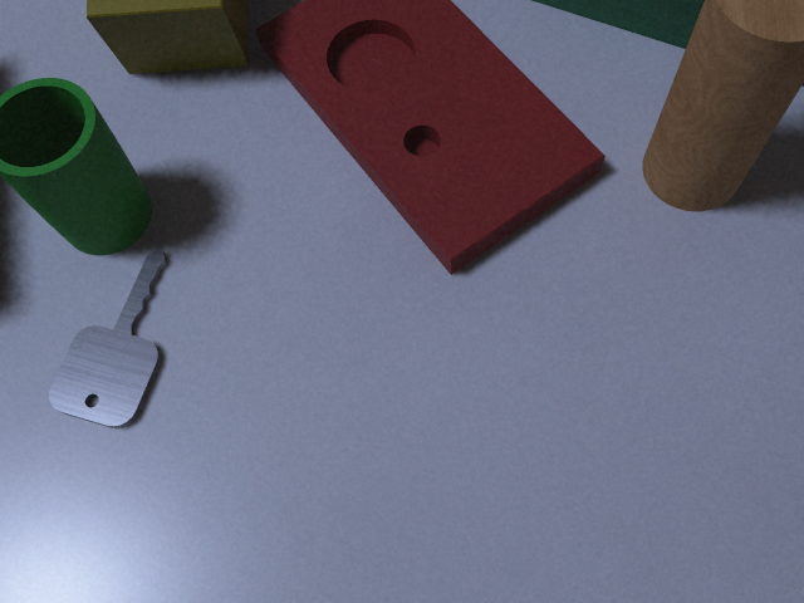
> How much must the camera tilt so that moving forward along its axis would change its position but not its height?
67°
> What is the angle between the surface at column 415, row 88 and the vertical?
90°
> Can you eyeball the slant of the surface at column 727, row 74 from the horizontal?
90°
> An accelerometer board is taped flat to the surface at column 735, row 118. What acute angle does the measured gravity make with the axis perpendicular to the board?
90°
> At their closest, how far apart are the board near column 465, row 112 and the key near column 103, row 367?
7cm
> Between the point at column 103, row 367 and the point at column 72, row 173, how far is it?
6cm
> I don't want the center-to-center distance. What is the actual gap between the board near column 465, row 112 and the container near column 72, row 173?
6cm
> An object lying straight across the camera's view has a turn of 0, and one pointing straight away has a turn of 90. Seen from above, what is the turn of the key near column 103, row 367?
73°
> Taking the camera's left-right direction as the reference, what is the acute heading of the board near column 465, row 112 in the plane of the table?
54°
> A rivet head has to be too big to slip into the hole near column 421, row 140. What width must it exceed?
1cm
